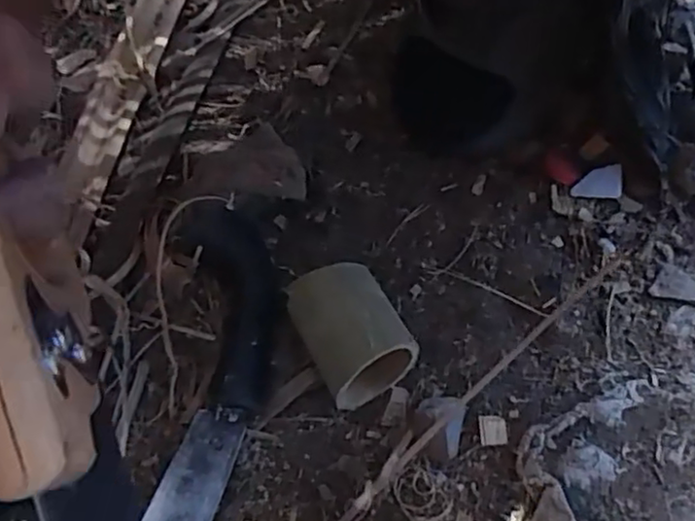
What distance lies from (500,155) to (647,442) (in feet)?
0.771

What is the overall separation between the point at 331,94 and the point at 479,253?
7.68 inches

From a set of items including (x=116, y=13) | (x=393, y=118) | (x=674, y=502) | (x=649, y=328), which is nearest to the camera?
(x=674, y=502)

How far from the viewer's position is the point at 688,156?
46.9 cm

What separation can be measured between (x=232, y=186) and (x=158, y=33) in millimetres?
217

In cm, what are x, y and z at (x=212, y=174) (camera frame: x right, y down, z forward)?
(-9.8, -6.3, 48.1)

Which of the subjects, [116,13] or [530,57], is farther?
[116,13]

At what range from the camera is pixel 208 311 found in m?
0.458

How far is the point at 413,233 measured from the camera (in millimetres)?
497

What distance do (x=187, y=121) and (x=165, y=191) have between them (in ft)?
0.239

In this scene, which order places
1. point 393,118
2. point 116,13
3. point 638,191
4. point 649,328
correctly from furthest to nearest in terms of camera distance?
point 116,13 > point 393,118 > point 638,191 > point 649,328

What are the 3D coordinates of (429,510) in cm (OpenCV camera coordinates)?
(4.9, 14.9, 39.1)

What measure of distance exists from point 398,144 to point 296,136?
0.083 metres

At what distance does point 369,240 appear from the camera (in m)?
0.497

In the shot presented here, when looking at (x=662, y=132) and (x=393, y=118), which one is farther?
(x=393, y=118)

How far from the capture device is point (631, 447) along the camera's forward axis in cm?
39.3

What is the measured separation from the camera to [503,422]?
0.415 m

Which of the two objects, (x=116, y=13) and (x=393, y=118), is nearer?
(x=393, y=118)

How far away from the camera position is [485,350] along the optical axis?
1.455ft

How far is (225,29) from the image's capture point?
58.8cm

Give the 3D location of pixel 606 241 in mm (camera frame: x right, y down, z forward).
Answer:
(189, -14, 476)

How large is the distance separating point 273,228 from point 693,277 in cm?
30.5

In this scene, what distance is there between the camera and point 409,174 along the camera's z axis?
1.722 feet
